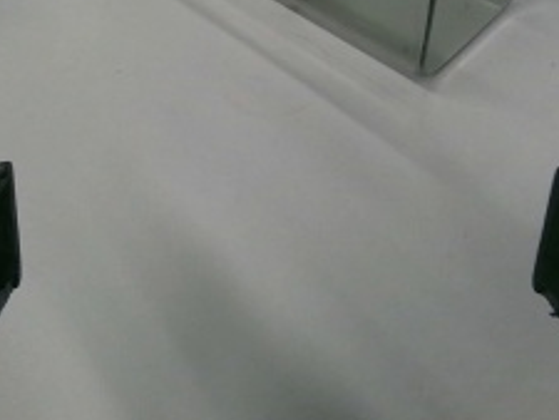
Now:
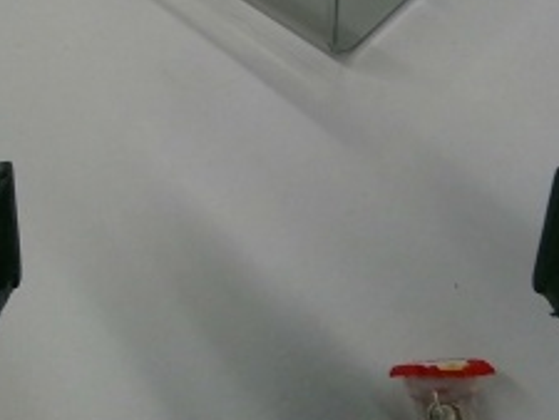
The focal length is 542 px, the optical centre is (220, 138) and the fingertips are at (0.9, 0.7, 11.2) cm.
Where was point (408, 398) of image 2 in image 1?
out of view
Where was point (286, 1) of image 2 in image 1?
[364, 19]
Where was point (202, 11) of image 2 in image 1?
[264, 33]
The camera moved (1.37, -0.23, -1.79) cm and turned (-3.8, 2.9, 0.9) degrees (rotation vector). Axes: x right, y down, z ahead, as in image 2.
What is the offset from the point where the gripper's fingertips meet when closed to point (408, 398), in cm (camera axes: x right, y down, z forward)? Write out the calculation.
Match in image 1: out of view, so can't triangulate
Depth ~ 13.8 cm
Right of the camera = (x - centre x) * depth / focal length = (408 - 220) * 13.8 / 542 = 4.8 cm
Down from the camera = (y - centre y) * depth / focal length = (398 - 138) * 13.8 / 542 = 6.6 cm
Offset = (right, down, depth) - fingertips = (4.8, 6.6, 13.8) - (0.9, 0.7, 11.2) = (3.9, 5.9, 2.6) cm
Between the fingers? no
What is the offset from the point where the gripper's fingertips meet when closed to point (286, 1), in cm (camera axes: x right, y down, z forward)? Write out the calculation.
Match in image 1: (364, 19)
Lens distortion: small
Corrected for the turn = (364, 19) rotated by (3.8, -2.9, -0.9) degrees = (335, -20)
Shift in x = 335 - 286 = 49 px
Pixels from centre = 335 - 220 = 115 px
Depth = (focal length * move right - pixels from centre * move ahead) / shift = (542 * 1.37 - 115 * (-1.79)) / 49 = (742.54 - (-205.85)) / 49 = 948.39 / 49 = 19.4 cm
Right of the camera = (x - centre x) * depth / focal length = (286 - 220) * 19.4 / 542 = 2.4 cm
Down from the camera = (y - centre y) * depth / focal length = (1 - 138) * 19.4 / 542 = -4.9 cm
Offset = (right, down, depth) - fingertips = (2.4, -4.9, 19.4) - (0.9, 0.7, 11.2) = (1.5, -5.6, 8.2) cm
Between the fingers? no
